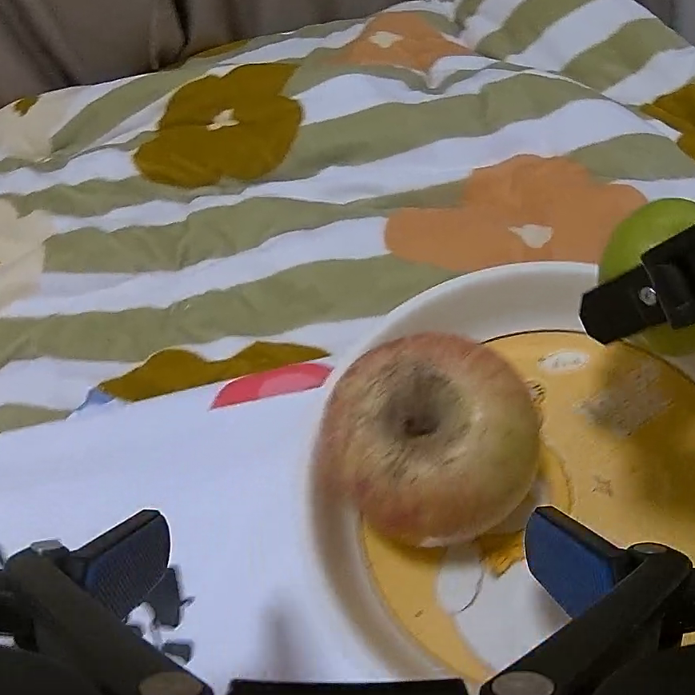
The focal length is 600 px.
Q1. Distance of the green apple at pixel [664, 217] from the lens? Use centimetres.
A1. 17.0 cm from the camera.

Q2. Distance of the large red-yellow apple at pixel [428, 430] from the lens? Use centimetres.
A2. 18.1 cm from the camera.

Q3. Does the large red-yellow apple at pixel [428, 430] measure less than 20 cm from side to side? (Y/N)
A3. Y

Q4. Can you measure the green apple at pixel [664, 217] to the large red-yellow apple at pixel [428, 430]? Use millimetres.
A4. Straight line: 105 mm.

